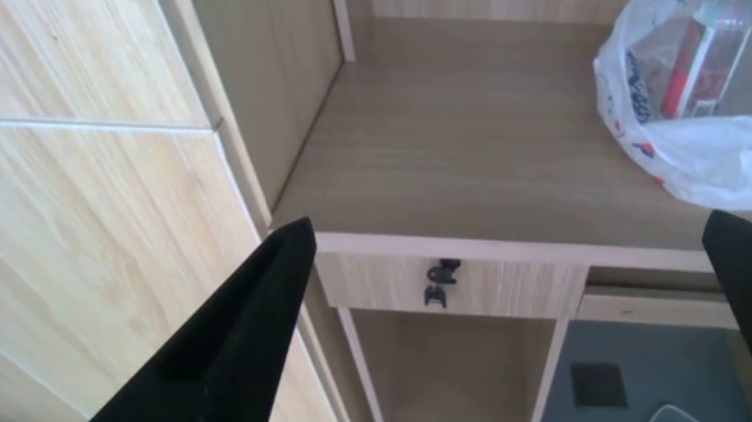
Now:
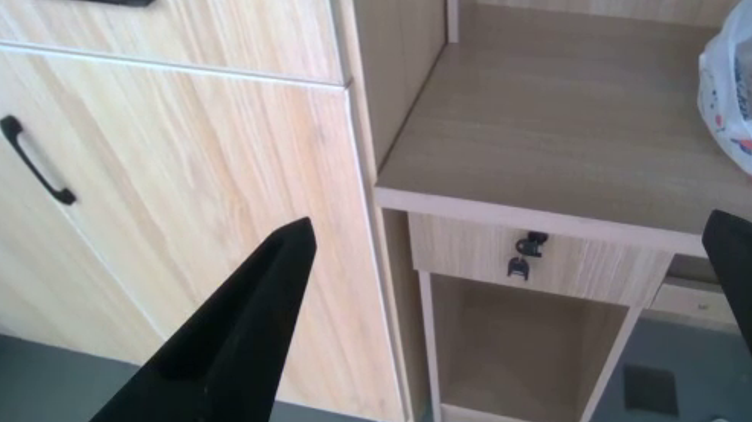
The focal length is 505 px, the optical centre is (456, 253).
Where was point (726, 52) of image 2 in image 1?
[617, 57]
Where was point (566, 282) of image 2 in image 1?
[487, 303]
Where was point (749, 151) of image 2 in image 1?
[651, 154]
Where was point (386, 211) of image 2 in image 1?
hidden
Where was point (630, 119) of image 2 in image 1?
[537, 128]
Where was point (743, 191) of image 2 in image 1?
[651, 194]
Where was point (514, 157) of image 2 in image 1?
[420, 180]
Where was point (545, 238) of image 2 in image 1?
[457, 264]
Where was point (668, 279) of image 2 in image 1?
[589, 290]
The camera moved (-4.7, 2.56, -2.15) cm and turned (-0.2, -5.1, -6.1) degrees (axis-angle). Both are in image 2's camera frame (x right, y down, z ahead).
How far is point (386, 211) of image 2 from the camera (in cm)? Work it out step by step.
In image 1: hidden, so can't triangulate
Depth ≈ 54.7 cm
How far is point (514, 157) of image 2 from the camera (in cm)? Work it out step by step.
In image 1: (420, 180)
Lens distortion: small
Without the rotation = (420, 180) rotated by (0.2, 5.1, 6.1) degrees = (473, 177)
Disparity in x = 473 - 514 = -41 px
Pixels from centre = 473 - 456 = 17 px
Depth = (focal length * move right - pixels from centre * move ahead) / disparity = (505 * (-4.7) - 17 * (-2.15)) / (-41) = (-2373.5 - (-36.55)) / (-41) = -2336.95 / (-41) = 57.0 cm
